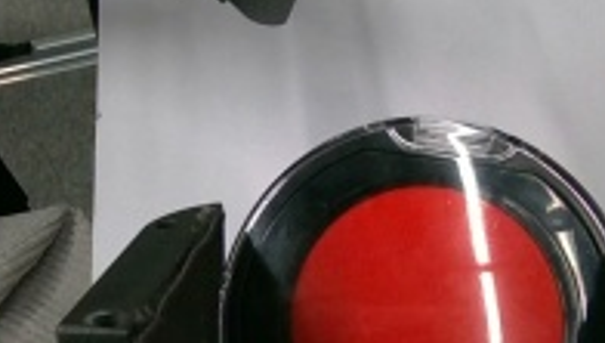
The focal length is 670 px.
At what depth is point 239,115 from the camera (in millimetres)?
339

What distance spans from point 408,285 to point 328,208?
14mm

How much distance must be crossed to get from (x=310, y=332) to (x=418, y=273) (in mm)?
16

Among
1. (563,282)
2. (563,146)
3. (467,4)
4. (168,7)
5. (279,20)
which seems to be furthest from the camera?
(168,7)

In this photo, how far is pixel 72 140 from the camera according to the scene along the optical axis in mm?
1210

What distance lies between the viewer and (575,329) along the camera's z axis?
0.081 metres

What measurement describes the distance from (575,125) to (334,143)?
241mm

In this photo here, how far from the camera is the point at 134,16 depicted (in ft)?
1.269

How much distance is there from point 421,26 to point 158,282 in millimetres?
294

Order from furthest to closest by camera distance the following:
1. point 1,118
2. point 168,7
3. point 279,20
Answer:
point 1,118 > point 168,7 > point 279,20

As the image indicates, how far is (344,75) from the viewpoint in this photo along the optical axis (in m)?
0.339

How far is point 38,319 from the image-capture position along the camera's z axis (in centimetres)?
39.0

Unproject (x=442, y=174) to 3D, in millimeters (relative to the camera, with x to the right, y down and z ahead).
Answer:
(19, 0, 87)

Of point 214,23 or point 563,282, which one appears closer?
point 563,282

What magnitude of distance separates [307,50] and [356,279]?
0.907 feet

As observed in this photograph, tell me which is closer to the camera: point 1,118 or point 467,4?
point 467,4

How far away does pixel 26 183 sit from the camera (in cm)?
118.6

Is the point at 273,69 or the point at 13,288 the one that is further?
the point at 13,288

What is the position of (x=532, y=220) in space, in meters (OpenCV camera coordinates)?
(0.030, 0.006, 0.085)

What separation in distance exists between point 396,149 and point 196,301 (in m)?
0.032

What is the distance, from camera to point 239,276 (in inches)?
3.43

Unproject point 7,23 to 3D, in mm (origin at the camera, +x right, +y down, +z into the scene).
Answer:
(-554, -280, 1335)

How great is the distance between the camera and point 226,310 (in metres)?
0.086
